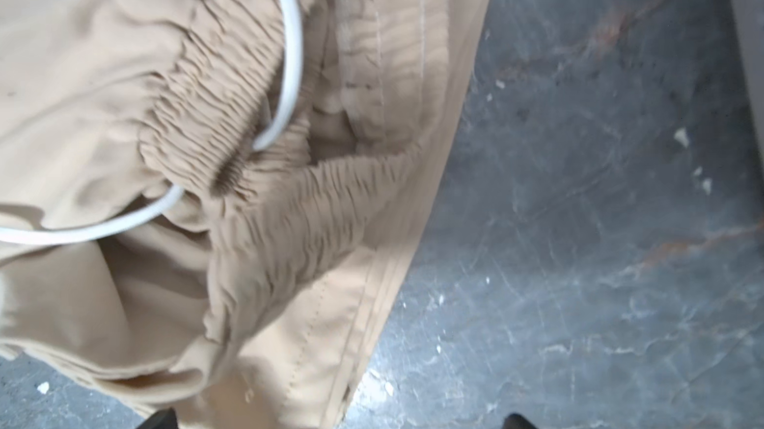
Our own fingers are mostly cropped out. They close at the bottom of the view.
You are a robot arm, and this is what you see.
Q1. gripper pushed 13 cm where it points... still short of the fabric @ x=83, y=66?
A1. Nope

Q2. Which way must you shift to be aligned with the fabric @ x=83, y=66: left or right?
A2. Left

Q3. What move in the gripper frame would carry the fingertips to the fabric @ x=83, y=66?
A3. Left by 9.6 cm / up by 8.6 cm / forward by 7.7 cm

